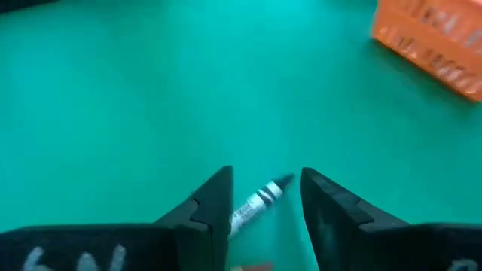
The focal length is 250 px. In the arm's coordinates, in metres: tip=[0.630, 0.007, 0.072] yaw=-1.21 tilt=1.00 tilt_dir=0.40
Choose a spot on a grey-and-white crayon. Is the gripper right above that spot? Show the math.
Grey-and-white crayon: at (259, 202)
Going straight down, the gripper lands at: (264, 194)
Gap right in the picture ≈ -0.003 m
Gap up in the picture ≈ -0.004 m
Picture right, in the arm's axes = (cos(yaw), sin(yaw)) = (cos(-1.21), sin(-1.21)) = (0.353, -0.936)
Picture up, in the arm's axes = (-sin(yaw), cos(yaw)) = (0.936, 0.353)
Move = gap right * picture right + gap up * picture up = -0.003 * (0.353, -0.936) + (-0.004) * (0.936, 0.353) = (-0.005, 0.001) m
Target = tip + move = (0.630, 0.007) + (-0.005, 0.001) = (0.625, 0.008) m
Distance to move = sqrt((-0.005)^2 + 0.001^2) = 0.005 m
Lined up (within 0.02 m)? 0.005 < 0.02, so yes
